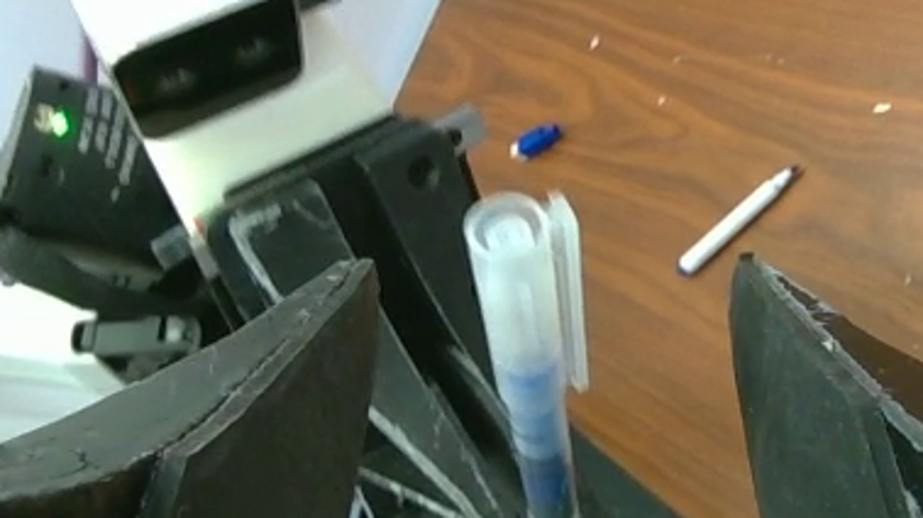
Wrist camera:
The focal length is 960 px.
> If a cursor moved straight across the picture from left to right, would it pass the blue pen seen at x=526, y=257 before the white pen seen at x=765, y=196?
yes
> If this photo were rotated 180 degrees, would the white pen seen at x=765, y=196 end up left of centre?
yes
